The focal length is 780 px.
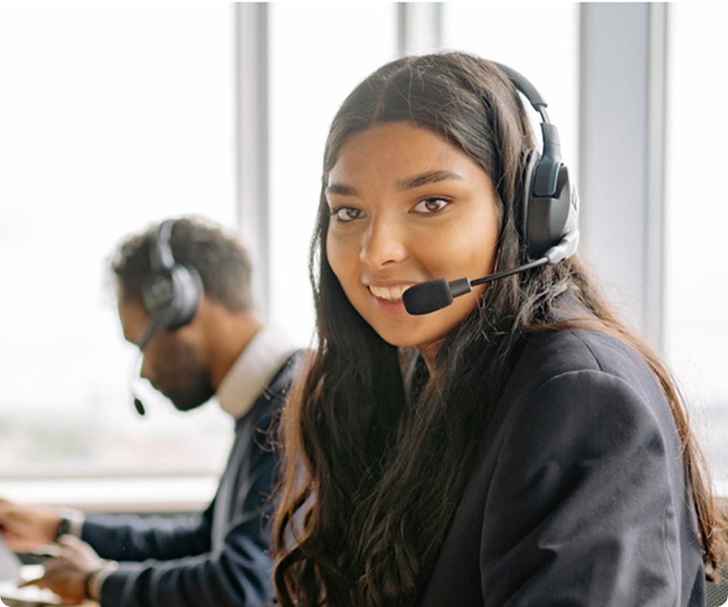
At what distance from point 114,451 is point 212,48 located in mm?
1297

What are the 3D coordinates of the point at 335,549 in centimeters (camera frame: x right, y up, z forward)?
(-4, -30, 97)

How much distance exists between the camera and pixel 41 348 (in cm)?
240

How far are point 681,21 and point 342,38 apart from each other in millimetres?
967

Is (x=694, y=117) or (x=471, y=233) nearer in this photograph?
(x=471, y=233)

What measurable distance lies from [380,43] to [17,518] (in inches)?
64.3

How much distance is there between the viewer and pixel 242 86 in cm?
239

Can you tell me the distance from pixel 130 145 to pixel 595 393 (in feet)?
6.63

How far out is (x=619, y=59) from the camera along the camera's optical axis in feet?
6.99

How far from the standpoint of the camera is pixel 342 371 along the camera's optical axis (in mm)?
1060

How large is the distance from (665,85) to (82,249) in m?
1.77

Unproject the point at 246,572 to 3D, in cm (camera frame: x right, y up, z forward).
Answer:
(-20, -45, 130)

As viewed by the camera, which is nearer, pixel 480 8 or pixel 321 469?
pixel 321 469

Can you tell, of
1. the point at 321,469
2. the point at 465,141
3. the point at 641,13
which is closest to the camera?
the point at 465,141

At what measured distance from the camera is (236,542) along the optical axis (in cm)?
132

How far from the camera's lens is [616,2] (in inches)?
83.8

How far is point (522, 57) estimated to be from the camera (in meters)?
2.26

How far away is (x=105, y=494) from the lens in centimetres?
230

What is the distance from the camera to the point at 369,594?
2.82 feet

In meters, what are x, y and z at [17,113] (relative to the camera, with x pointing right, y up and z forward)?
(-1.05, 0.58, 2.36)

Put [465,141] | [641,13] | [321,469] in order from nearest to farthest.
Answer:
[465,141] < [321,469] < [641,13]

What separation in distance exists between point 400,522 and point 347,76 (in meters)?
1.78

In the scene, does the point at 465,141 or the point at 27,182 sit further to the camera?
the point at 27,182
